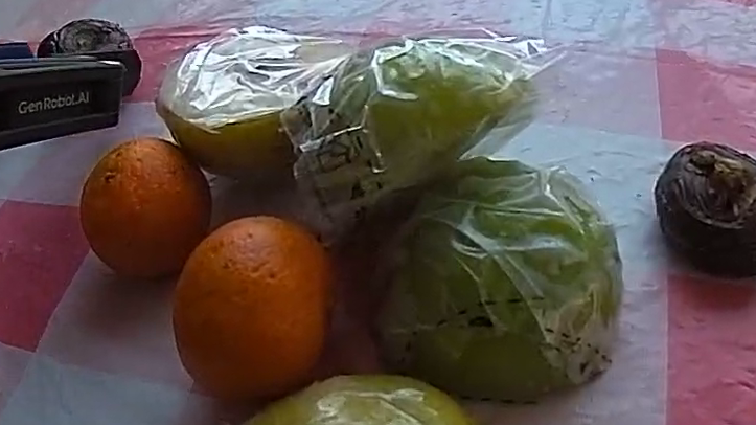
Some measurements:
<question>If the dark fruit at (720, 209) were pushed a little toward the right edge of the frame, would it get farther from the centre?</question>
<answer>Yes.</answer>
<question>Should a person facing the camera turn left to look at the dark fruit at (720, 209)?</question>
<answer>Yes.</answer>
